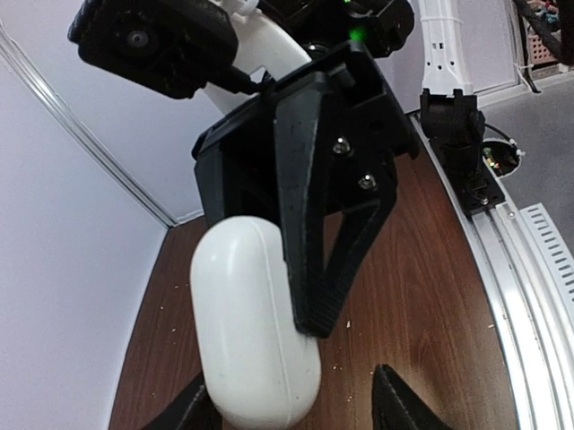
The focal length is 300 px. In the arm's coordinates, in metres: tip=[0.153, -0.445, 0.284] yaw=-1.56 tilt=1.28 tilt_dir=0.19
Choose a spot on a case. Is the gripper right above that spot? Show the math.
Case: at (256, 331)
Spot straight below the gripper: (298, 380)
Error right in the picture ≈ 0.006 m, after correcting for the viewing angle (in raw pixels, the point is left of the landing spot)
Error up in the picture ≈ 0.004 m
Picture right, in the arm's axes = (cos(yaw), sin(yaw)) = (cos(-1.56), sin(-1.56)) = (0.011, -1.000)
Picture up, in the arm's axes = (-sin(yaw), cos(yaw)) = (1.000, 0.011)
Move = error right · picture right + error up · picture up = 0.006 · (0.011, -1.000) + 0.004 · (1.000, 0.011) = (0.004, -0.006) m
Target = tip + move = (0.153, -0.445) + (0.004, -0.006) = (0.157, -0.451) m
Length of the move = √(0.004² + (-0.006)²) = 0.007 m
Lined up (within 0.02 m)? 0.007 < 0.02, so yes
